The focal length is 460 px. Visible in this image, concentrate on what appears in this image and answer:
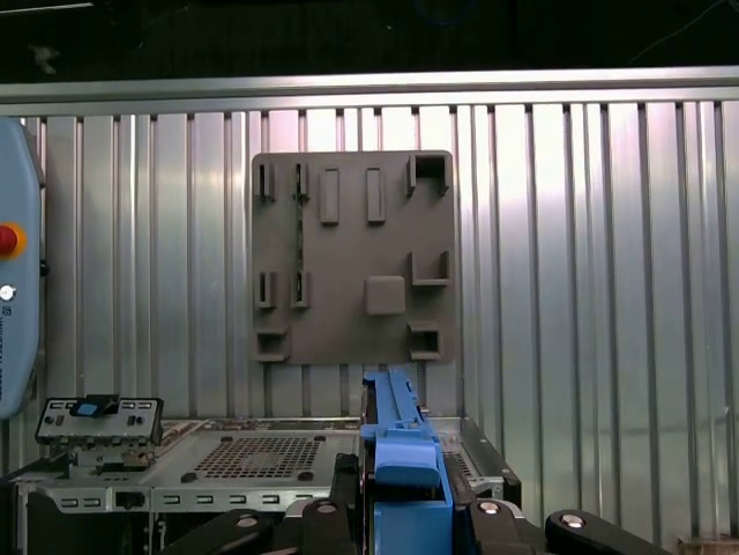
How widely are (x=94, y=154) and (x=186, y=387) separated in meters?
0.266

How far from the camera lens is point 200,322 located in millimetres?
474

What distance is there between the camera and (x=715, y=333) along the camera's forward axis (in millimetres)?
472

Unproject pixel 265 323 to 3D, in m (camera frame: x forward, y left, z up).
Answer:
(0.463, 0.106, -0.040)

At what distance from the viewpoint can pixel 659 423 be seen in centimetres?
47.0

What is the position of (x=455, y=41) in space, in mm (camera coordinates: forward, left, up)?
(1279, -242, 683)

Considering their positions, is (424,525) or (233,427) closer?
(424,525)

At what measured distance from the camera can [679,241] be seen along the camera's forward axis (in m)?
0.474

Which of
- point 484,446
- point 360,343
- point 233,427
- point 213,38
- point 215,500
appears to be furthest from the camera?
point 213,38

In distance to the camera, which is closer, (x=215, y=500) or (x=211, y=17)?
(x=215, y=500)

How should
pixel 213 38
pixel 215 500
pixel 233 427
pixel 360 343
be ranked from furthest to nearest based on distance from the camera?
1. pixel 213 38
2. pixel 360 343
3. pixel 233 427
4. pixel 215 500

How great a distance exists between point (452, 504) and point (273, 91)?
460 millimetres

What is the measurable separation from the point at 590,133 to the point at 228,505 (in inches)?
18.89

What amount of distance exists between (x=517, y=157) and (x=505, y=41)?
3.290 ft

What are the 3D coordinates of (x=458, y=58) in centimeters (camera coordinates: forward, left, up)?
(127.8, -25.1, 63.3)

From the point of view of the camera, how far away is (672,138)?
477 millimetres

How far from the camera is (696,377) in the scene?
471 mm

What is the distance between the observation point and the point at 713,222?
1.559 feet

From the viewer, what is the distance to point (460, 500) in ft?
0.394

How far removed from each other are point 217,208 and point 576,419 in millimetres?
433

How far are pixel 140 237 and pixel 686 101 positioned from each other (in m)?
0.593

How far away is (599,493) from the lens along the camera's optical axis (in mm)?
469

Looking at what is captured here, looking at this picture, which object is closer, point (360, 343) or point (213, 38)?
point (360, 343)
